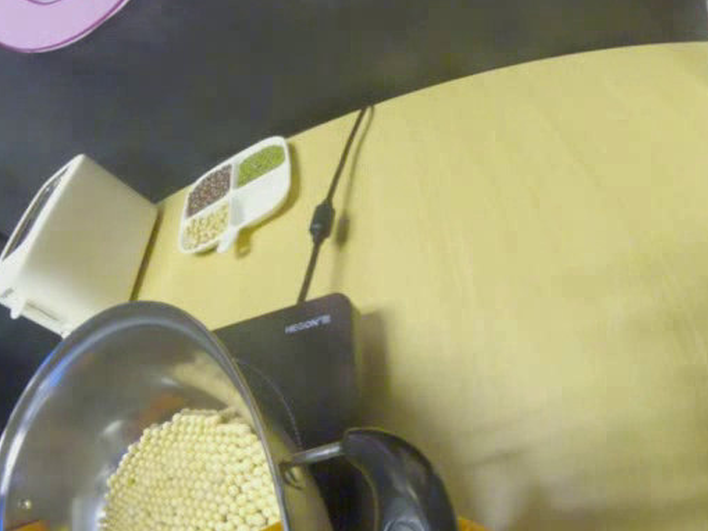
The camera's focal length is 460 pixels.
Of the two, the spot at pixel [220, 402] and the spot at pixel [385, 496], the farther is the spot at pixel [220, 402].
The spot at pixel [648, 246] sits 26.7 cm from the camera.
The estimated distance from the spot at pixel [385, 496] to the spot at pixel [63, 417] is 22.9 cm.
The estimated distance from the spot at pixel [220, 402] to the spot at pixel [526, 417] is 17.7 cm.
